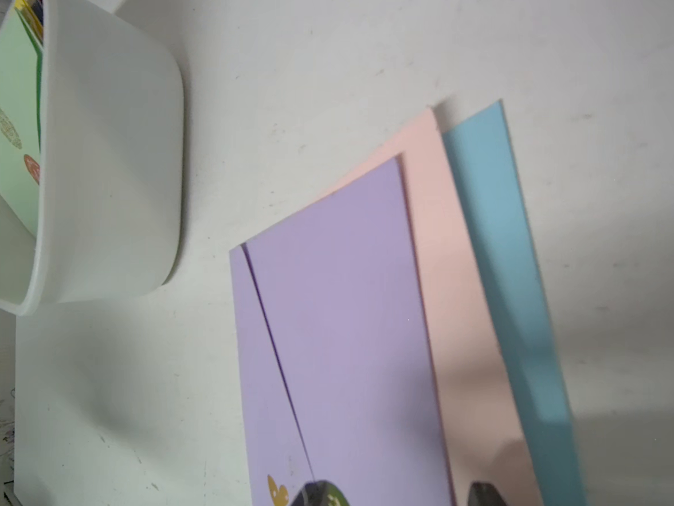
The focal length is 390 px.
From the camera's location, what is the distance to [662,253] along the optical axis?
75 mm

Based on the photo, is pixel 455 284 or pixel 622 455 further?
pixel 455 284

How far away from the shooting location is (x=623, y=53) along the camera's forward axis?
8.4 centimetres

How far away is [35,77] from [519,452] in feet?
0.90

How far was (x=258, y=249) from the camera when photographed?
0.607 feet

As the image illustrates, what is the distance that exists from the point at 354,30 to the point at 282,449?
158mm

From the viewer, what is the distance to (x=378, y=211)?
133mm

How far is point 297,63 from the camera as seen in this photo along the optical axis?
0.565 feet

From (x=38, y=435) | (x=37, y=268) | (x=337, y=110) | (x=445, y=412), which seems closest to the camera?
(x=445, y=412)

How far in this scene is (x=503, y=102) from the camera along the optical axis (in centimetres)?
10.4

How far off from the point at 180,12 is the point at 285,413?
230 millimetres

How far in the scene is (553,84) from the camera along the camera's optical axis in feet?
0.31

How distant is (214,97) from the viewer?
0.22 metres

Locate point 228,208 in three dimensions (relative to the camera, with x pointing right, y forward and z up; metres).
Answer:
(-0.053, 0.206, 0.020)

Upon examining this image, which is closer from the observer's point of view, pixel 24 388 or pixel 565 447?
pixel 565 447

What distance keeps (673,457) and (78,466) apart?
0.46 metres

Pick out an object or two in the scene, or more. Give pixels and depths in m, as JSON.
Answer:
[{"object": "pink envelope", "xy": [437, 240], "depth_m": 0.116}, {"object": "light blue envelope", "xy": [498, 240], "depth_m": 0.102}]

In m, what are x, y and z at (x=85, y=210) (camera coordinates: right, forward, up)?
(-0.114, 0.199, 0.017)
